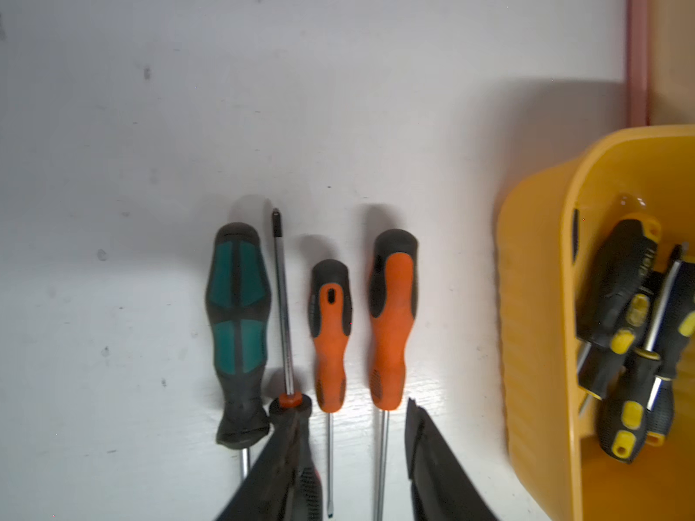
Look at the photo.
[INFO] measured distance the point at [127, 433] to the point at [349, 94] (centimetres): 22
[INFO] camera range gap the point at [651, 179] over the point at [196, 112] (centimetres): 4
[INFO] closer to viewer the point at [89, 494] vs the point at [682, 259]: point at [89, 494]
